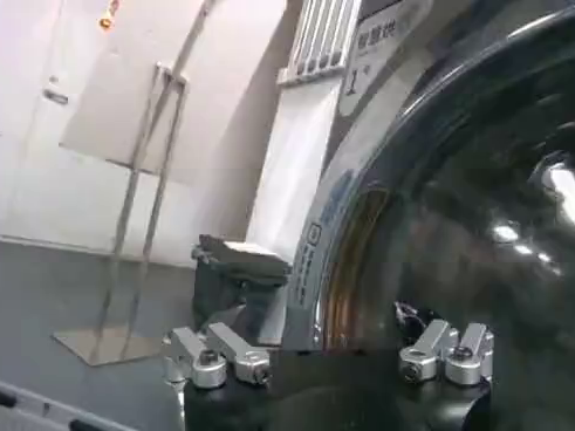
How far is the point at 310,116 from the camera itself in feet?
6.246

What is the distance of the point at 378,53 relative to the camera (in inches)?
16.63

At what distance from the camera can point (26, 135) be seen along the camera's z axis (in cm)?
250.0

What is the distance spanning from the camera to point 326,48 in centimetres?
187.7

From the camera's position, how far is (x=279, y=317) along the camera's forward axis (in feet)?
5.825

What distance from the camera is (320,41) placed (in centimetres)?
192.9
